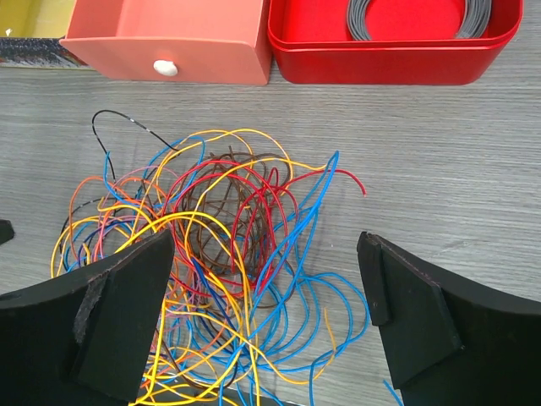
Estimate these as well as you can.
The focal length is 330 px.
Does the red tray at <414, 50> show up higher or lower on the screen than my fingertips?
Higher.
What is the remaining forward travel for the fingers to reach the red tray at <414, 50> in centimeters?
~16.2 cm.
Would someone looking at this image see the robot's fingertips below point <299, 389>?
No.
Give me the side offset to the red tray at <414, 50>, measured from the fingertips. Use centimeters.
Right by 10.8 cm.
